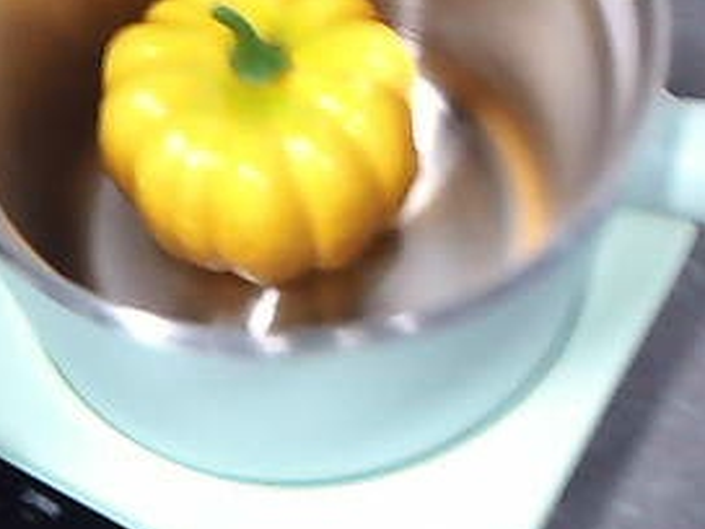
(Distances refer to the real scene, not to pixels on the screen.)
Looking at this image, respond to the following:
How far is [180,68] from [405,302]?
0.264 feet

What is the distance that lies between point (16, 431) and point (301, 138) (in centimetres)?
10.4

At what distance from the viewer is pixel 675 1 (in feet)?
1.432

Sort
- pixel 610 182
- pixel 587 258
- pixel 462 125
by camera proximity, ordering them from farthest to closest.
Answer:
pixel 462 125 → pixel 587 258 → pixel 610 182

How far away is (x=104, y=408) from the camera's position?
28.5 centimetres

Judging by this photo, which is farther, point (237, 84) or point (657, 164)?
point (237, 84)

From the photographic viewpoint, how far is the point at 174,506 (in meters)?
0.286

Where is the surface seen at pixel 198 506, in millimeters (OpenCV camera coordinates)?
(-38, 60, 285)

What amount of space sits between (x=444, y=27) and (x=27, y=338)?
0.136 m

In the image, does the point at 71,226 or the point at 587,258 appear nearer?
the point at 587,258

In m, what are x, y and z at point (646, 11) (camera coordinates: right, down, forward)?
(0.060, -0.051, 0.243)

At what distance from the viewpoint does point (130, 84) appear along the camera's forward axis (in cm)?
28.6

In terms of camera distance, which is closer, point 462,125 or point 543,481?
point 543,481

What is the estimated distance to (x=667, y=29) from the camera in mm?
239

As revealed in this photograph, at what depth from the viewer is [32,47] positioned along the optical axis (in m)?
0.282

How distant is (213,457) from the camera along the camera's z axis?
27.5 centimetres

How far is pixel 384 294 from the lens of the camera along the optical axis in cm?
30.5

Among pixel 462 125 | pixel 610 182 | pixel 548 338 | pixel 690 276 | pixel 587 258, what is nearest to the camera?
pixel 610 182

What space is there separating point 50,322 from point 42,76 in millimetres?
69

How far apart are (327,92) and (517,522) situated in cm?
11.4

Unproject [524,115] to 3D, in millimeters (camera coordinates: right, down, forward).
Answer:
(43, -37, 299)

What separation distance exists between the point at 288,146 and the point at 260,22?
3.4 cm

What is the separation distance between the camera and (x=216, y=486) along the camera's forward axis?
11.34 inches
